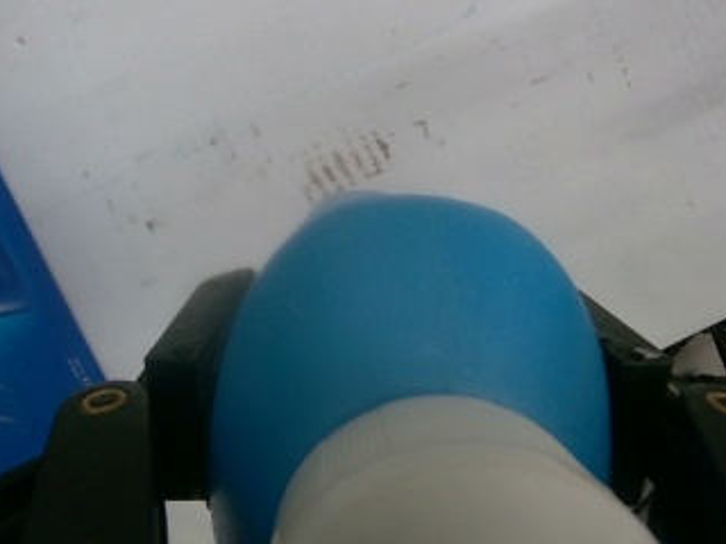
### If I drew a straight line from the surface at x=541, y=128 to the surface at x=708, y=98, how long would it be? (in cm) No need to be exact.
I'd say 14 centimeters.

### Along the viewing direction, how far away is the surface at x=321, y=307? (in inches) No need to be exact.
About 3 inches.

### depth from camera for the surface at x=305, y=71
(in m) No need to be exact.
Looks like 0.36 meters.

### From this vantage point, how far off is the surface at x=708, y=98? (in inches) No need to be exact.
Depth: 16 inches.

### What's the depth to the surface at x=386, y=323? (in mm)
Somewhere near 70 millimeters.

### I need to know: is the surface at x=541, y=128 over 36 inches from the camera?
no

